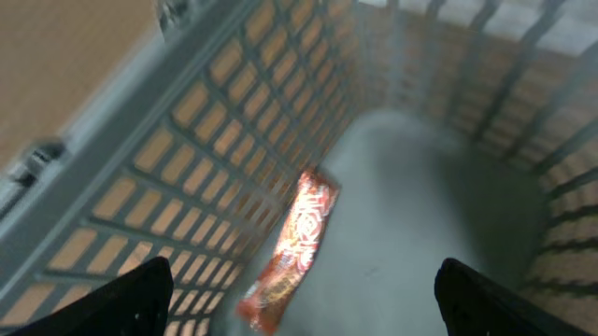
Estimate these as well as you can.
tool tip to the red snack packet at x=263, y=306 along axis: 14.8 cm
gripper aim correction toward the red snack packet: 3.9 cm to the left / 19.4 cm down
